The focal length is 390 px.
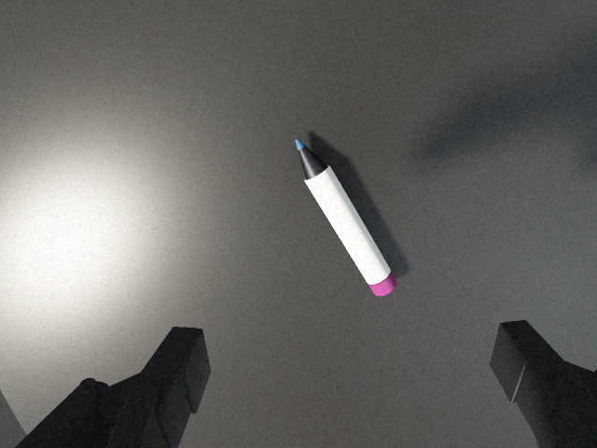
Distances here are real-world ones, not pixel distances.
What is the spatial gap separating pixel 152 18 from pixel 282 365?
0.225m

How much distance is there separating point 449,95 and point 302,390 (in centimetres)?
21.0

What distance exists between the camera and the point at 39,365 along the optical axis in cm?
26.0

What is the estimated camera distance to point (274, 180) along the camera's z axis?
0.678 ft

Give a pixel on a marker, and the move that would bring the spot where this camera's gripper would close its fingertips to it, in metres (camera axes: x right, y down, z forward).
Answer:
[346, 222], offset (0.008, -0.040, 0.085)

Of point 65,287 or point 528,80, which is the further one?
point 65,287

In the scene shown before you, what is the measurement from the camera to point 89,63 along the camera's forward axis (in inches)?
7.38

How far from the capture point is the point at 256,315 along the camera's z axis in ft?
0.767

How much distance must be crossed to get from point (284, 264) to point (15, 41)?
22.4 centimetres

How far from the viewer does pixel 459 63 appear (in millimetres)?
182

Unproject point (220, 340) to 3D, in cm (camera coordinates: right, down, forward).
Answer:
(-5.1, 7.5, 24.1)

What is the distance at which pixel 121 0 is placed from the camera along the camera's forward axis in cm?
17.6

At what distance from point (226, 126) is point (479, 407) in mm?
272

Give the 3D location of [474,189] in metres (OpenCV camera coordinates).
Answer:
(0.099, -0.019, 0.204)

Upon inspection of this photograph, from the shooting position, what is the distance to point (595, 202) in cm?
20.3

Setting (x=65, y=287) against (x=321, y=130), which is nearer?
(x=321, y=130)

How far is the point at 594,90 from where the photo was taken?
0.590ft
